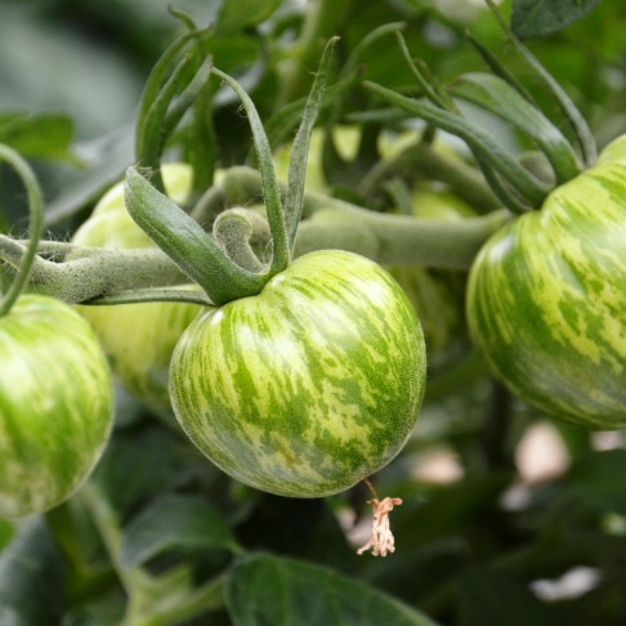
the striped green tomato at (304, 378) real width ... 4.7 cm
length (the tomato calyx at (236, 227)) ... 5.2 cm
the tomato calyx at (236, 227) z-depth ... 28.9 cm
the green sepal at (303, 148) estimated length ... 4.3 cm
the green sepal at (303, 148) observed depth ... 28.1 cm
